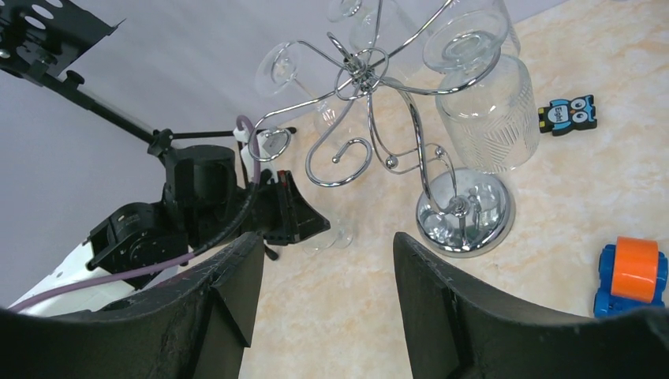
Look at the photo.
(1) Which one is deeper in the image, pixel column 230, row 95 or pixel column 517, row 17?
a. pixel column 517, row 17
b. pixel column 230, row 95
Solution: b
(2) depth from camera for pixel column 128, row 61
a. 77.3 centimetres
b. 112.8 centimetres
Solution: a
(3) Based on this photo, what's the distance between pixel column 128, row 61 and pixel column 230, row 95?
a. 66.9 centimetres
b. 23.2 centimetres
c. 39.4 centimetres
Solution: b
